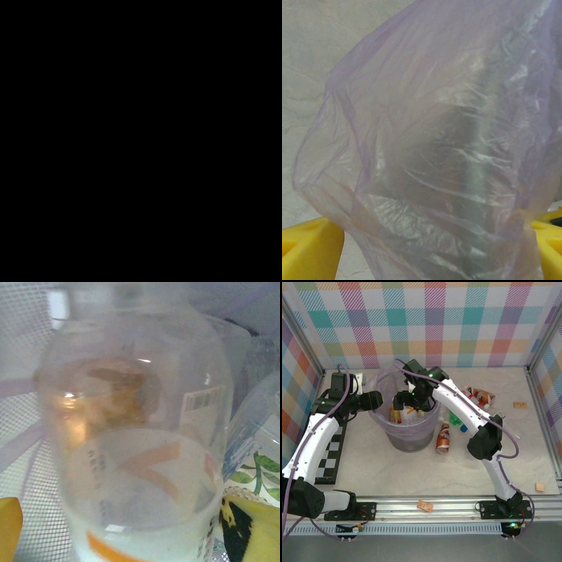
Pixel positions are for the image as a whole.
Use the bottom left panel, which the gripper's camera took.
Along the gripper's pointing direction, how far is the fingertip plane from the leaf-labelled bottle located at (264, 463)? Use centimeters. 2
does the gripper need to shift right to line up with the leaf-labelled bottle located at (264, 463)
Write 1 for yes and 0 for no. 1
